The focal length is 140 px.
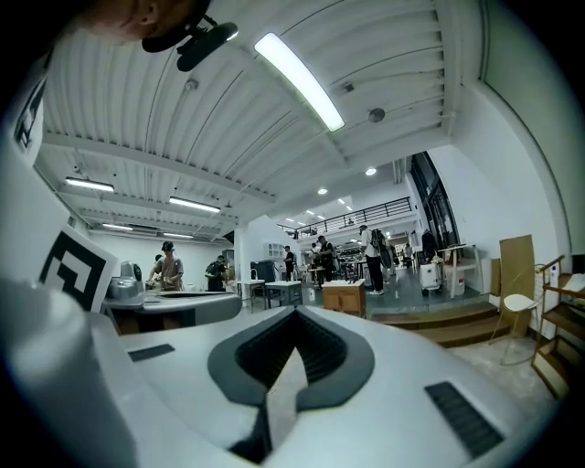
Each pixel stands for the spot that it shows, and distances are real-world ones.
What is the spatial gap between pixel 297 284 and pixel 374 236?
76.44 inches

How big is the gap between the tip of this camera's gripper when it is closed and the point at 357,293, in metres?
1.984

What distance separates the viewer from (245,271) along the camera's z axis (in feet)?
13.084

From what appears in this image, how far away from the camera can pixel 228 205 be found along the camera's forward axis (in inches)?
114.11

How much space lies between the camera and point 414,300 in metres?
1.746

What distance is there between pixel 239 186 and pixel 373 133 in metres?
2.640

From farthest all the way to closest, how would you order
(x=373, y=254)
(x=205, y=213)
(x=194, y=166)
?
(x=205, y=213) > (x=373, y=254) > (x=194, y=166)

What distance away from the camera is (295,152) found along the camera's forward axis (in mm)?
2052

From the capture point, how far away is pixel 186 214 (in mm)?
3287

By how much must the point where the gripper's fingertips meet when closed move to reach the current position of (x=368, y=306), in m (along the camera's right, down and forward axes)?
(1.234, 1.138, 1.911)

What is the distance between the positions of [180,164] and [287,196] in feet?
7.360

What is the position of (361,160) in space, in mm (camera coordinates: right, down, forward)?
(1178, -1343, 2163)

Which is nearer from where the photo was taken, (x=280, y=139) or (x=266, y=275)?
(x=280, y=139)

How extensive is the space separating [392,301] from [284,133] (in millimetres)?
3190

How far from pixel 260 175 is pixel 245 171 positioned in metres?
0.308

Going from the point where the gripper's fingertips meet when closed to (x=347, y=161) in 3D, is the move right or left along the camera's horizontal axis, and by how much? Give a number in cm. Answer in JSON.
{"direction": "right", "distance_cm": 97.7}

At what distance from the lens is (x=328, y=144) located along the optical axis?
71.58 inches

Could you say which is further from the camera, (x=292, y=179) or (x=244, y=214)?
(x=244, y=214)

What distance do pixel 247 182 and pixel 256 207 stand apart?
44.14 inches

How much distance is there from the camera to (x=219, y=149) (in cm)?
177.2

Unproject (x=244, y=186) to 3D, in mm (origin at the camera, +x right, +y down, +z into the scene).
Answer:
(-1096, -1068, 2792)

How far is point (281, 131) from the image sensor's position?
1.655m

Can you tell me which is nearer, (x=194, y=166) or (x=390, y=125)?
(x=390, y=125)

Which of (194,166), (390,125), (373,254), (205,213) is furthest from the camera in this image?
(205,213)

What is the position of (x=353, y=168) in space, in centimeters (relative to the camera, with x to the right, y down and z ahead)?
(104.8, -121.5, 226.8)

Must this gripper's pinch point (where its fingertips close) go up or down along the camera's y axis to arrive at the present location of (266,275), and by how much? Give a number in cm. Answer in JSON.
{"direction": "down", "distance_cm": 113.5}

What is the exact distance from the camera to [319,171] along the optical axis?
263.6 cm
